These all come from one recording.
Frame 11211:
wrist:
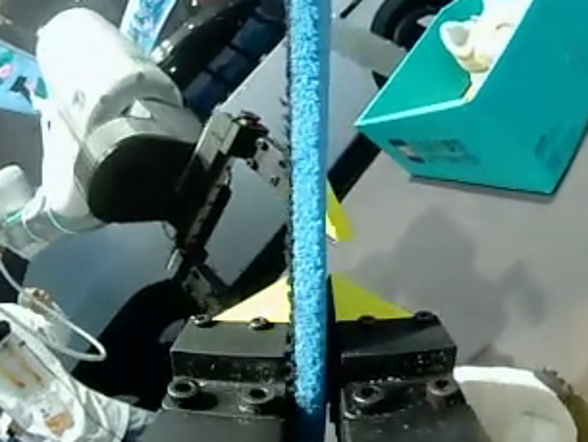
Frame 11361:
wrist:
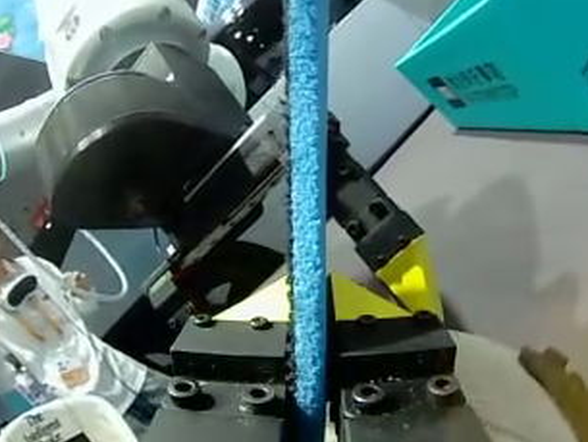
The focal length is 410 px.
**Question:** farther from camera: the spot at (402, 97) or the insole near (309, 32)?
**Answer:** spot at (402, 97)

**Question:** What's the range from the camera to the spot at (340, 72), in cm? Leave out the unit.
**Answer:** 237.4

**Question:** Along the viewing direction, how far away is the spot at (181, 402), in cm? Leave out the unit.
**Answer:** 7.2

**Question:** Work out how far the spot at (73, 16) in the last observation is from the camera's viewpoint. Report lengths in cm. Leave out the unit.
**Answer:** 18.9

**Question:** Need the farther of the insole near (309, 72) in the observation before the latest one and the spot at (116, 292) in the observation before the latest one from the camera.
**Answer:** spot at (116, 292) in the observation before the latest one

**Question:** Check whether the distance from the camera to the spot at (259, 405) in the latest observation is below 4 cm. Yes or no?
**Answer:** No

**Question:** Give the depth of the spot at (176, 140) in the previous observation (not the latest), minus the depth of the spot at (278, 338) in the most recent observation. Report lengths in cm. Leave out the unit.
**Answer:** 16.3

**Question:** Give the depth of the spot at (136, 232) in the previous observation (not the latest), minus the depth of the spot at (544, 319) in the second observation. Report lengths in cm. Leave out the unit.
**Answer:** 231.2

